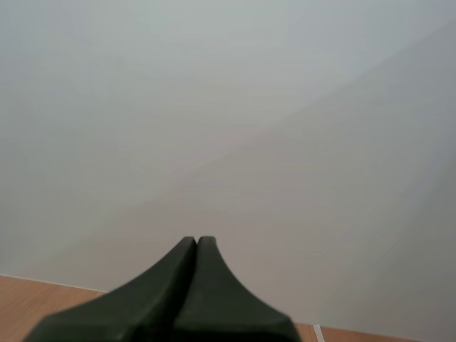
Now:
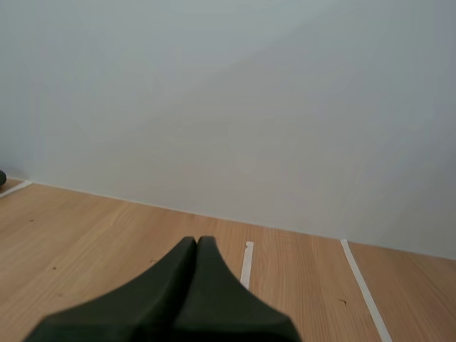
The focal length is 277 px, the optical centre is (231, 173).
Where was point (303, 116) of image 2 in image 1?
[269, 208]
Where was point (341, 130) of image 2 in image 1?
[303, 220]
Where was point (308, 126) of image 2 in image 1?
[274, 217]
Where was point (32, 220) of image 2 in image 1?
out of view
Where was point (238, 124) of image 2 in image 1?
[210, 216]
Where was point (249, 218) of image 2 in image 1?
hidden
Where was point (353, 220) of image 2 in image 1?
[324, 304]
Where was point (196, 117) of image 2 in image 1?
[170, 210]
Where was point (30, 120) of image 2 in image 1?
[8, 213]
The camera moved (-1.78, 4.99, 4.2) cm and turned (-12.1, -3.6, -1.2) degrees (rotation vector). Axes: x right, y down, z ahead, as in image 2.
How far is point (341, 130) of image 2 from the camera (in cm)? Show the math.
Match in image 1: (303, 220)
Lens distortion: small
With the camera's turn undone = (303, 220) rotated by (12.1, 3.6, 1.2) degrees = (320, 163)
Shift in y = 163 - 130 = 33 px
Pixels from centre = 163 - 173 = -10 px
Depth = (focal length * move down - pixels from centre * move ahead) / shift = (277 * 4.99 - (-10) * 4.2) / 33 = (1382.23 - (-42)) / 33 = 1424.23 / 33 = 43.2 cm
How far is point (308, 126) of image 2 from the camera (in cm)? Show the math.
Match in image 1: (274, 217)
Lens distortion: small
With the camera's turn undone = (274, 217) rotated by (12.1, 3.6, 1.2) degrees = (291, 159)
Shift in y = 159 - 126 = 33 px
Pixels from centre = 159 - 173 = -14 px
Depth = (focal length * move down - pixels from centre * move ahead) / shift = (277 * 4.99 - (-14) * 4.2) / 33 = (1382.23 - (-58.8)) / 33 = 1441.03 / 33 = 43.7 cm
